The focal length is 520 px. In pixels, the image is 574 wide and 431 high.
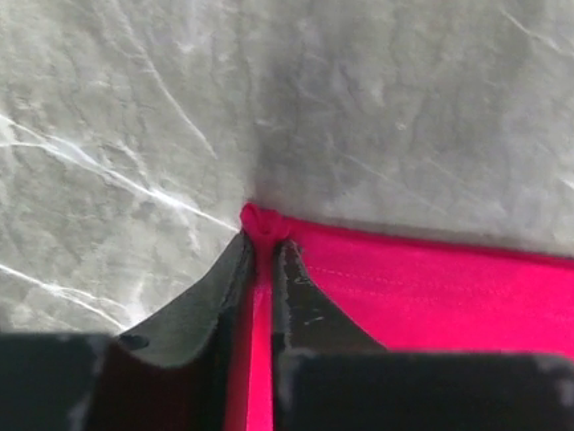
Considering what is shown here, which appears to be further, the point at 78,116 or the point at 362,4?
the point at 78,116

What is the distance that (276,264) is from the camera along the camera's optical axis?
0.12 metres

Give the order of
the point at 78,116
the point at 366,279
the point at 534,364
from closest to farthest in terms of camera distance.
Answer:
the point at 534,364, the point at 78,116, the point at 366,279

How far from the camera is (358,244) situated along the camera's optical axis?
14.9cm

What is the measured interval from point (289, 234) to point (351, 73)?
5.0 cm

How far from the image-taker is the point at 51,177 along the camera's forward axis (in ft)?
0.48

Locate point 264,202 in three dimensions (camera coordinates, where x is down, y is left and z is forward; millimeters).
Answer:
(-4, 6, 145)

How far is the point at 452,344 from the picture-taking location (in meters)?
0.17

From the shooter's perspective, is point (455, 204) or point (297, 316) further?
point (455, 204)

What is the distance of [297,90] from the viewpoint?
123 millimetres

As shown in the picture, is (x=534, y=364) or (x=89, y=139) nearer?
(x=534, y=364)

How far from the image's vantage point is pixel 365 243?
5.84 inches

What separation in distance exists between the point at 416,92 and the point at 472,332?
8.6 centimetres

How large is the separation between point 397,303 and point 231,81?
0.279ft

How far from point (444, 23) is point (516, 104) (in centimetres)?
2.7

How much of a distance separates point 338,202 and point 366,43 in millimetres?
45

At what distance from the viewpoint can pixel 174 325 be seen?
0.08m

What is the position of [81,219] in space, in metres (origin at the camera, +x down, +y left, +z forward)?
(0.001, 0.061, 0.154)

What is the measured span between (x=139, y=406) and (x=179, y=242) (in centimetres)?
11.2

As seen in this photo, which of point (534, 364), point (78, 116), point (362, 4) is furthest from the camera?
point (78, 116)

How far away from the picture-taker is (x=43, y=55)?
0.12m

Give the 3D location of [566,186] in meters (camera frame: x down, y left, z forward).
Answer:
(-0.008, -0.072, 0.133)

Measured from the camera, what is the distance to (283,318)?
88mm
